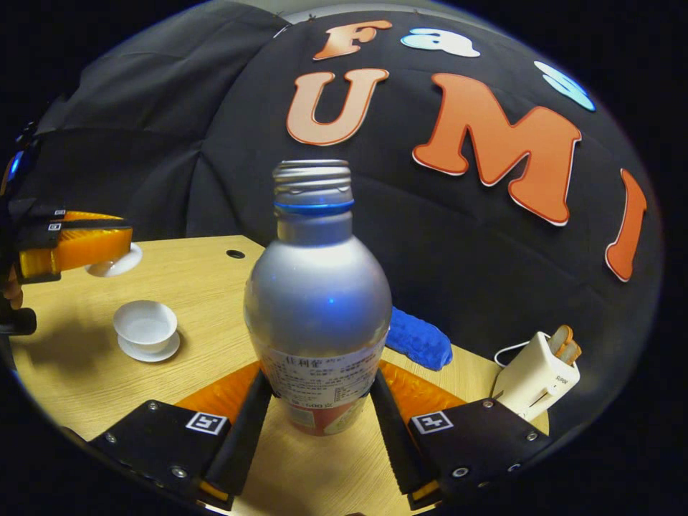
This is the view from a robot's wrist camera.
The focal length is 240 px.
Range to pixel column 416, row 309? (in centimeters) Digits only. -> 44
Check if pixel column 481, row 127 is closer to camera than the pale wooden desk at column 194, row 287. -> Yes
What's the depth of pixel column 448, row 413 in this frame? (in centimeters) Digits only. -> 7
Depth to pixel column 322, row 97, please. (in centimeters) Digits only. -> 43
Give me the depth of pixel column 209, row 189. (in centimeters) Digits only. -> 62
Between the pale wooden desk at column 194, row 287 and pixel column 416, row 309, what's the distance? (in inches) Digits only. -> 18
